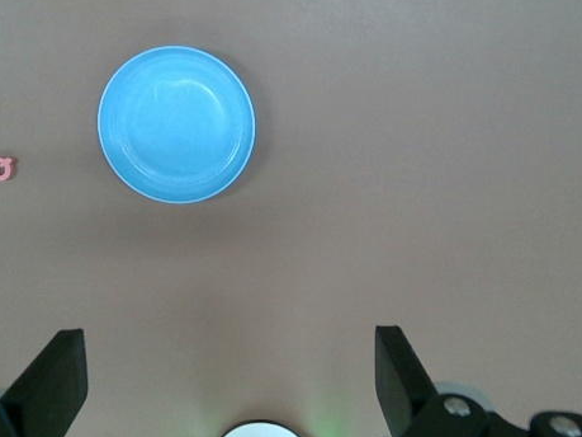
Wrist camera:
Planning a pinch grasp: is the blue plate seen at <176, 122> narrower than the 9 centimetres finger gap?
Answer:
no
